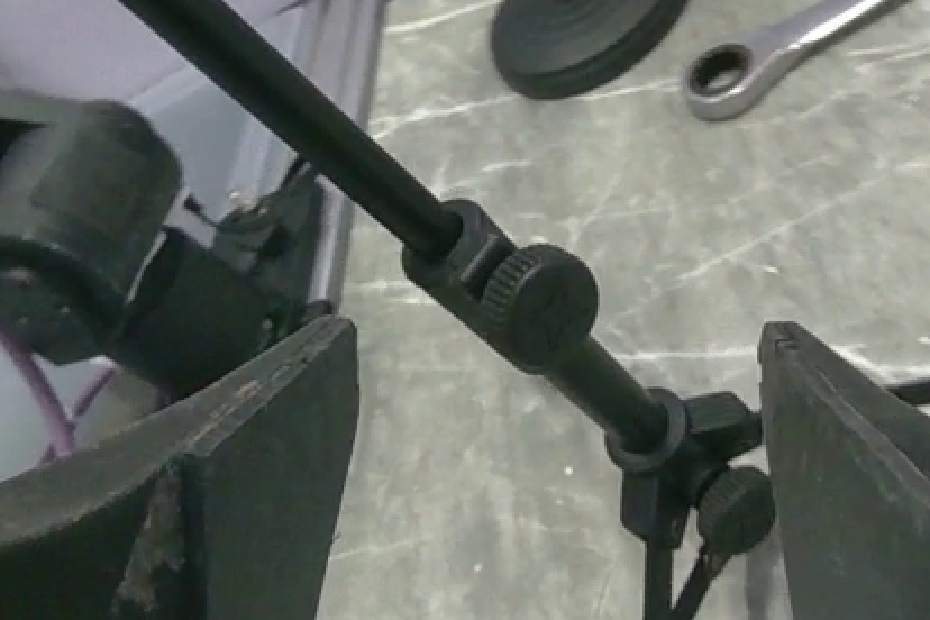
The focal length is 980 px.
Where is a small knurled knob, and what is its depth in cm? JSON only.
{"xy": [538, 293], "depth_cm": 17.1}
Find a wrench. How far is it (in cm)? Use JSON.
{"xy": [731, 77], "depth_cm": 40.9}
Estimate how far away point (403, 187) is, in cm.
16.9
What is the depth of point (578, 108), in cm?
45.2
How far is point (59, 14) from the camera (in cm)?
66.6
